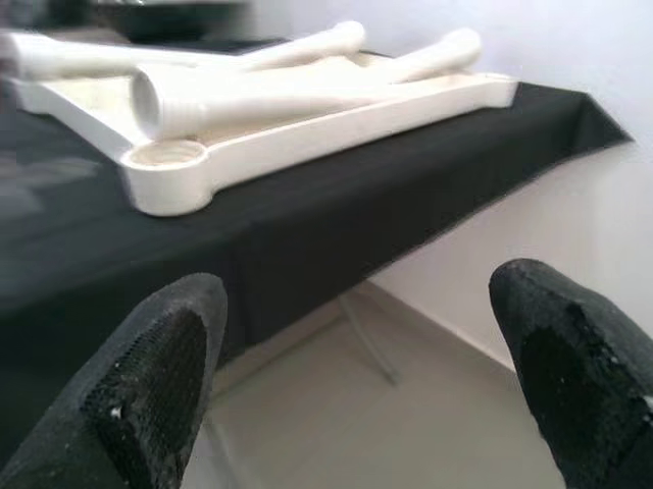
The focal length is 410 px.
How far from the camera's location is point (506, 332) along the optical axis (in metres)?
0.093

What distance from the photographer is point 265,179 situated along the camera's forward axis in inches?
12.37

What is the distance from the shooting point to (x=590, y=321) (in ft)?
0.218

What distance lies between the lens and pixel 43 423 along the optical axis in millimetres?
63

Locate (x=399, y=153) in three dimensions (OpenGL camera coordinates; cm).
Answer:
(6.6, 7.7, -37.3)

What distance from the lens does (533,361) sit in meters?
0.081

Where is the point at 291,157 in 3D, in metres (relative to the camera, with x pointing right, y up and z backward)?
(-0.027, 0.065, -0.329)

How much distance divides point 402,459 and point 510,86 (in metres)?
0.702

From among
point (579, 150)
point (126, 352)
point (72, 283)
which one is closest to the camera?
point (126, 352)

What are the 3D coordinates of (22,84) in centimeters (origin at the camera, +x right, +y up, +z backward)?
(-32.7, 16.9, -45.3)

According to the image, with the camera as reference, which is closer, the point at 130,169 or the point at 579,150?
the point at 130,169

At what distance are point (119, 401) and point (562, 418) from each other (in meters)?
0.072

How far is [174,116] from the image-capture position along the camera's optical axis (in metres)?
0.270

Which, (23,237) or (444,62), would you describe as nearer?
(23,237)

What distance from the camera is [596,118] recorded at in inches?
24.04

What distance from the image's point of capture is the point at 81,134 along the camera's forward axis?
39.3 cm

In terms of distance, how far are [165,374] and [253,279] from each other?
0.714ft

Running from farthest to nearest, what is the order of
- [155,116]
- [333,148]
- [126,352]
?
[333,148] → [155,116] → [126,352]

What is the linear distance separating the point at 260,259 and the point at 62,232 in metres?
0.120

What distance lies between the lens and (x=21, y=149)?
0.368 meters

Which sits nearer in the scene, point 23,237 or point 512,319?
point 512,319

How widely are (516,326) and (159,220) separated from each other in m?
0.226

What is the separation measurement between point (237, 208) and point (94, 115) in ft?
0.572
